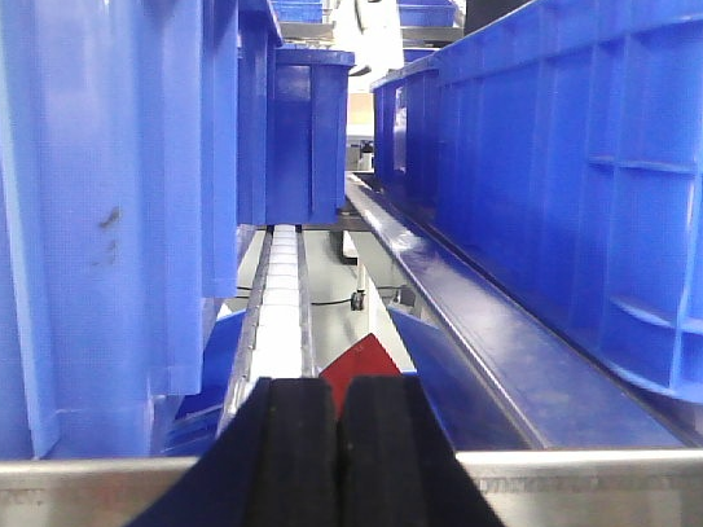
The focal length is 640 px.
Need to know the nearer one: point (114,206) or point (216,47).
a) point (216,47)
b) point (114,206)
b)
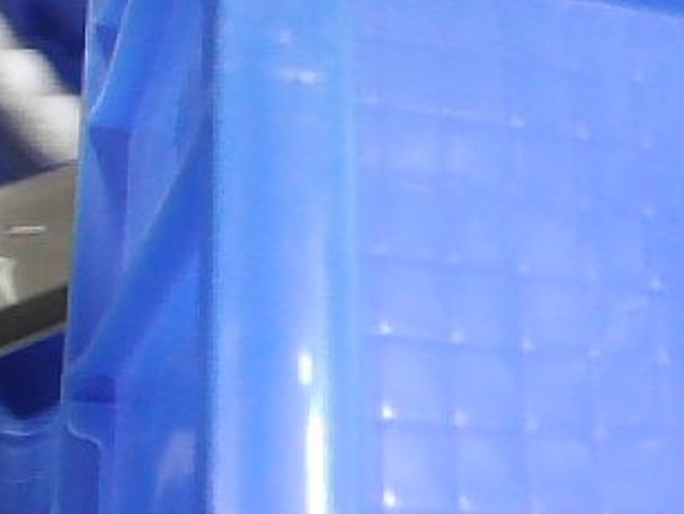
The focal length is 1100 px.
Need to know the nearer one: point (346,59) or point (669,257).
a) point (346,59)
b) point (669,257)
a)
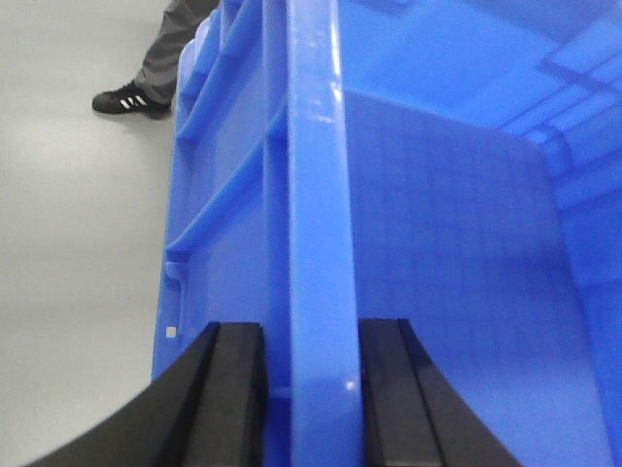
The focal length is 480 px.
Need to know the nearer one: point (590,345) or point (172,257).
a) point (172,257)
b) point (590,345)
a)
